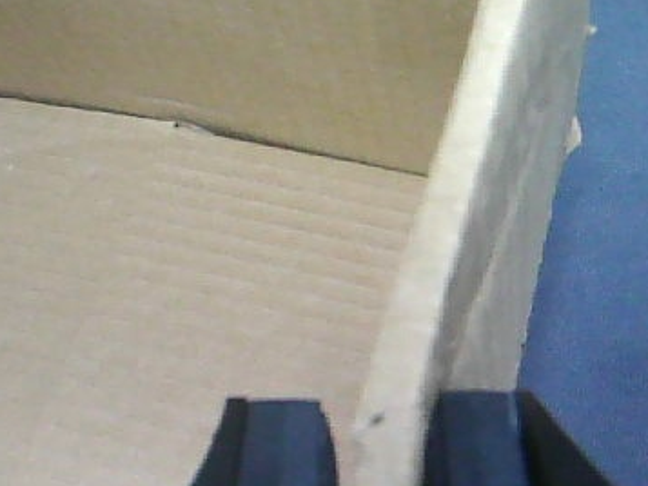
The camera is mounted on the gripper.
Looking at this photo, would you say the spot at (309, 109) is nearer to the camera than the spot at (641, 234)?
Yes

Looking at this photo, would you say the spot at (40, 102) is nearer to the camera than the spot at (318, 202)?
No

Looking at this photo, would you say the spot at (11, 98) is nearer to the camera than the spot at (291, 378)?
No

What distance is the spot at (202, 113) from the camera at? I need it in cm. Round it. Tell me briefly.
The spot at (202, 113) sits about 34 cm away.

